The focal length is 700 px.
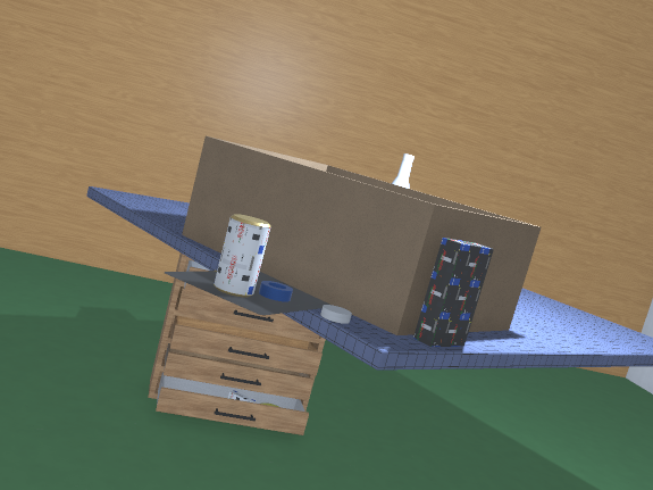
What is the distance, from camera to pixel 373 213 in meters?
1.184

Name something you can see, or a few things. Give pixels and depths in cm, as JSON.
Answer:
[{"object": "cap", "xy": [336, 314], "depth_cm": 111.2}, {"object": "can", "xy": [242, 255], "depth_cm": 109.3}, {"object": "box", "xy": [452, 293], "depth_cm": 111.9}]

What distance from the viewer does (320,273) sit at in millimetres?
1251

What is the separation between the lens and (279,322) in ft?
7.905

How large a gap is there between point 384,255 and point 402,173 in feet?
2.547

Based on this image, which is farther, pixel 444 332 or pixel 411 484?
pixel 411 484

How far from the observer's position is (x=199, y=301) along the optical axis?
2340 millimetres

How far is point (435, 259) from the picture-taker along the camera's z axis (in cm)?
115.4

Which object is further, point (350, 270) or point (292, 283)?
point (292, 283)

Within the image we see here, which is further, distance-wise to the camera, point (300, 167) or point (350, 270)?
point (300, 167)

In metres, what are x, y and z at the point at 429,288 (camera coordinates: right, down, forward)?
(0.167, 0.070, 1.131)

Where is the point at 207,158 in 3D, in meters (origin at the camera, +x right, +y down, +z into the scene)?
(-0.252, -0.183, 1.481)

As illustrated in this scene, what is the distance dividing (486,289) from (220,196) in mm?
565

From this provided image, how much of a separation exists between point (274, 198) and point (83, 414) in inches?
46.73

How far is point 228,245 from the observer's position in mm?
1100

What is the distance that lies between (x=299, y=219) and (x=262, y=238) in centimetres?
20.1

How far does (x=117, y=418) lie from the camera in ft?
7.094

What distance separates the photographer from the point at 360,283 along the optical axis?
1191 millimetres
